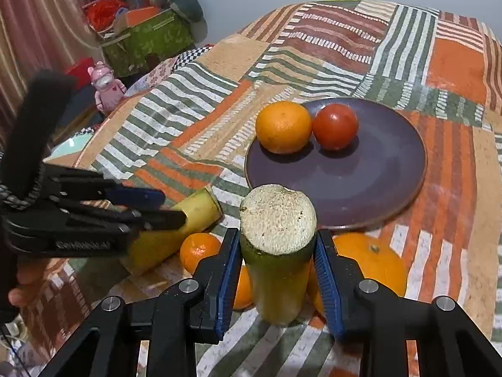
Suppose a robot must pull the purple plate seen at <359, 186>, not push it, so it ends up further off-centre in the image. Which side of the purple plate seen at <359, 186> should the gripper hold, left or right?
right
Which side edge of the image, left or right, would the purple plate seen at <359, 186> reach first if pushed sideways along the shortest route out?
right
